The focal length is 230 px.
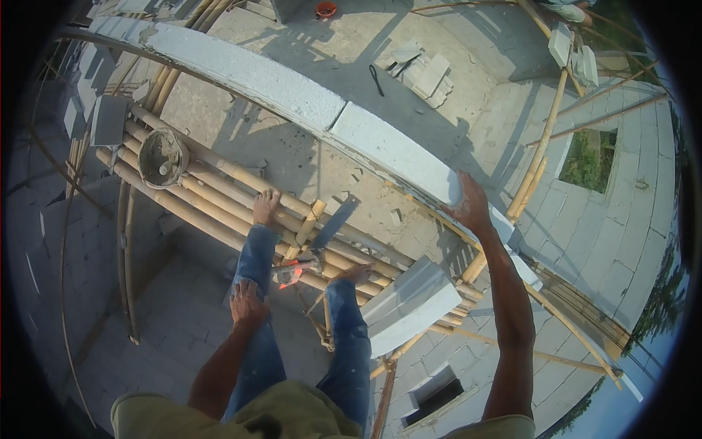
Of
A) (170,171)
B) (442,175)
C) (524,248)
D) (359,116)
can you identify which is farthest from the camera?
(524,248)

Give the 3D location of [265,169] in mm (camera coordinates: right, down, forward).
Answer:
(-1002, -564, 2428)

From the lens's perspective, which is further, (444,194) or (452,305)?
(452,305)

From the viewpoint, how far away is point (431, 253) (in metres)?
2.27

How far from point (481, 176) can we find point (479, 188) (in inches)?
83.82

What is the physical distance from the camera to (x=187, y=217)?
0.82 m

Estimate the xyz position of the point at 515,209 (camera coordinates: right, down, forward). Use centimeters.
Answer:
(108.3, -5.6, 121.5)

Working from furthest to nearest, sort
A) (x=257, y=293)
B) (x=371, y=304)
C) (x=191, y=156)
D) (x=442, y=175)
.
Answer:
(x=371, y=304)
(x=191, y=156)
(x=257, y=293)
(x=442, y=175)

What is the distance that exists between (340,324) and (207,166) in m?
0.84

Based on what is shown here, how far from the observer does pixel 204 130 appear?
2.14 metres

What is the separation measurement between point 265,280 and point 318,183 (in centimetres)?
203.6

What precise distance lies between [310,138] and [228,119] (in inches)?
40.35

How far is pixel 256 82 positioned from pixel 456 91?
123.45 inches

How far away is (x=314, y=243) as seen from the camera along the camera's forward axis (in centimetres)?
99.9

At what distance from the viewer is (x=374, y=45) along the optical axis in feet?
7.44

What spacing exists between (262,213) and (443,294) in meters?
0.88

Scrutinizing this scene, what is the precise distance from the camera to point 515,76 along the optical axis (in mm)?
2124

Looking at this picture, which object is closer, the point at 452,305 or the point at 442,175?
the point at 442,175

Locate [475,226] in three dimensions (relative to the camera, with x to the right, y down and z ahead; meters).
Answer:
(0.270, 0.018, 0.439)

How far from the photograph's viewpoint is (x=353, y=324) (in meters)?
0.74

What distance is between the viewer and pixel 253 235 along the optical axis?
0.81 metres

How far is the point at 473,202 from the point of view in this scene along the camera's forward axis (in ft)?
1.44

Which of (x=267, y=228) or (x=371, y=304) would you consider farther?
(x=371, y=304)
